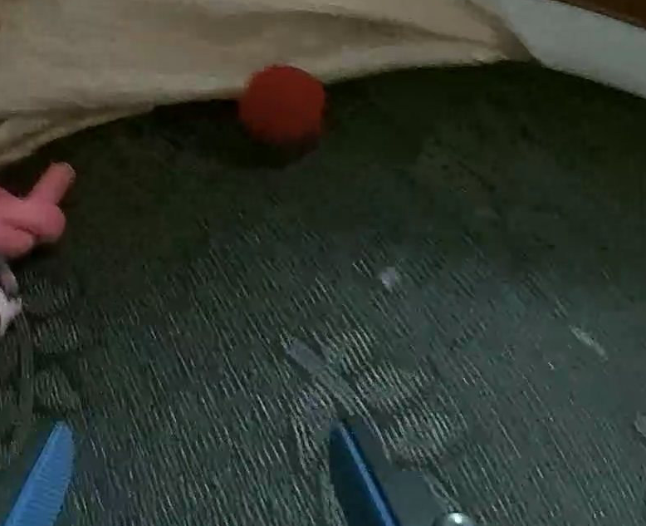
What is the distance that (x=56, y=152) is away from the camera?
0.256 meters

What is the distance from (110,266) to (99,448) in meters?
0.085

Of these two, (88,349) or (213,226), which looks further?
(213,226)

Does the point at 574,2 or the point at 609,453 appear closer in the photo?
the point at 609,453

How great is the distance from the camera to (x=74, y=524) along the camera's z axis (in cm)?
16.7

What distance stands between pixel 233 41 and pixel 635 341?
0.242 meters

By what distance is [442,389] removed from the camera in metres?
0.196

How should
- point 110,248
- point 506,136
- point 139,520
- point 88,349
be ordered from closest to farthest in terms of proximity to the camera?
point 139,520 → point 88,349 → point 110,248 → point 506,136

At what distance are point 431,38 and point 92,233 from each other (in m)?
0.212

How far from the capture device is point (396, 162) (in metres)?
0.247

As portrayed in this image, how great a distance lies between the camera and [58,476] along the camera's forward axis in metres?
0.092

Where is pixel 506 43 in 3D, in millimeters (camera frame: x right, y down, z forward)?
(118, -131, 278)

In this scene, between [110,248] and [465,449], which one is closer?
[465,449]

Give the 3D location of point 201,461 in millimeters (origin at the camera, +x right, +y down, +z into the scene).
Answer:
(-45, 77, 182)

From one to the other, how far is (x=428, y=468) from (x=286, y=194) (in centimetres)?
13.6

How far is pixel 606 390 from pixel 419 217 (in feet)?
0.381

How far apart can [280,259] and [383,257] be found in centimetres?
4.5

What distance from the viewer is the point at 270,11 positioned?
0.235 metres

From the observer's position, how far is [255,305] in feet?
0.698

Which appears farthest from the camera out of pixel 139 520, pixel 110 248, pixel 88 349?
pixel 110 248

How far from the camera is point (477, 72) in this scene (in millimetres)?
279

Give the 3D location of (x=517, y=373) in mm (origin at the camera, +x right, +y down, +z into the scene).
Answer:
(83, 43, 198)

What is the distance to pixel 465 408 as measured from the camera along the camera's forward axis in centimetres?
19.2
